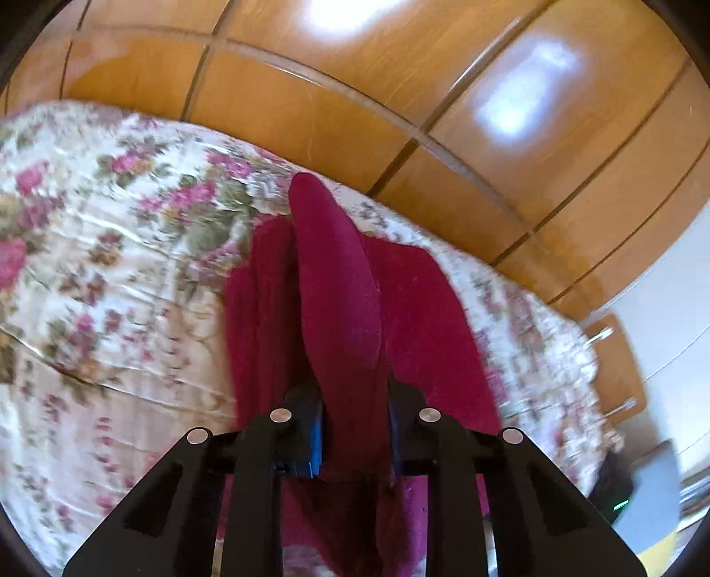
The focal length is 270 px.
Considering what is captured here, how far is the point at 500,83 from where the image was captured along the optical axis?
30.7 centimetres

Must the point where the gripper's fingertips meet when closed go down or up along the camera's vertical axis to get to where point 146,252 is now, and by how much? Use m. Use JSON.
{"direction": "up", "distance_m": 0.072}

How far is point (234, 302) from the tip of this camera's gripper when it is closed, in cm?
12.3

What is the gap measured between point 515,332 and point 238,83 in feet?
2.269

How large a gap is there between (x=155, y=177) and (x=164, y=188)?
2.3cm

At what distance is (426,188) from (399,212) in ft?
0.253

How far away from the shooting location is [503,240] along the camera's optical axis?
1.979 feet

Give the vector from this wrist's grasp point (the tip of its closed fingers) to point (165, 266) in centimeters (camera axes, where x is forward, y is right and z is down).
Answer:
(6.1, -16.0, -6.0)

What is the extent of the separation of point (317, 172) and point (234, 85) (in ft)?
0.735

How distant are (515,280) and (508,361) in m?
0.417

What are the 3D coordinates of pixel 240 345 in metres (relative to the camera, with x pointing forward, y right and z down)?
(0.181, -0.081, 0.035)

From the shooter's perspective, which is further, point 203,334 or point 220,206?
point 220,206

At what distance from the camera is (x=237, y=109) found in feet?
1.135

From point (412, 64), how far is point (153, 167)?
15.33 inches

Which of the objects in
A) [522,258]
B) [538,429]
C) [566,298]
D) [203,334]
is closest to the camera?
[203,334]

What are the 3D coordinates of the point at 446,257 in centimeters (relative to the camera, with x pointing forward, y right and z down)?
(46.4, 16.1, -6.9)

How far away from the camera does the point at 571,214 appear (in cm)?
51.8

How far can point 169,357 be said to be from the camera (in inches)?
6.22

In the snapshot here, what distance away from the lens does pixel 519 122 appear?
14.20 inches

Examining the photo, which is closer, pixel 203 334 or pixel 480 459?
pixel 480 459

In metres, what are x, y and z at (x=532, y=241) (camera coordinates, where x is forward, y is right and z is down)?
(0.600, 0.465, -0.144)

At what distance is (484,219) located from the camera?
1.803ft

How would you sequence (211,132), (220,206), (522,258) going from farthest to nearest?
(522,258)
(211,132)
(220,206)

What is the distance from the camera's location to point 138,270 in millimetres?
174

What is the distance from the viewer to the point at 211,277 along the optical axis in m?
0.215

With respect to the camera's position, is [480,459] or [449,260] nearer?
[480,459]

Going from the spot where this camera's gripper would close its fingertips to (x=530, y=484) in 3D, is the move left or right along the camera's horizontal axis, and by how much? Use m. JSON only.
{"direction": "right", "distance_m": 0.044}
